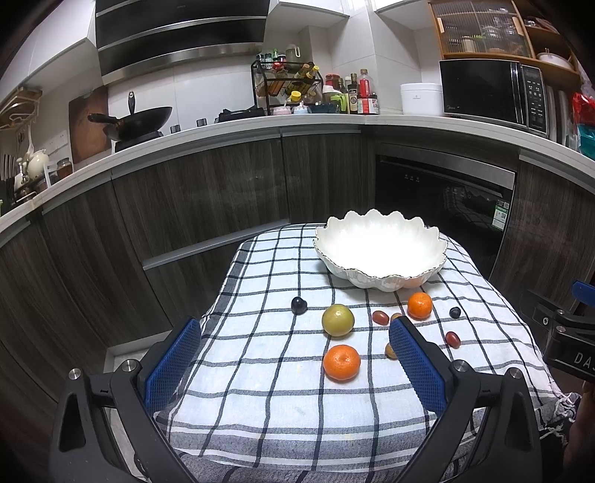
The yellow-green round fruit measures 5 centimetres across.
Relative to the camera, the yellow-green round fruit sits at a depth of 31 centimetres.
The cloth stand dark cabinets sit 70 centimetres from the camera.
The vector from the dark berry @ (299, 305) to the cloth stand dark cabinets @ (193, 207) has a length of 53 centimetres.
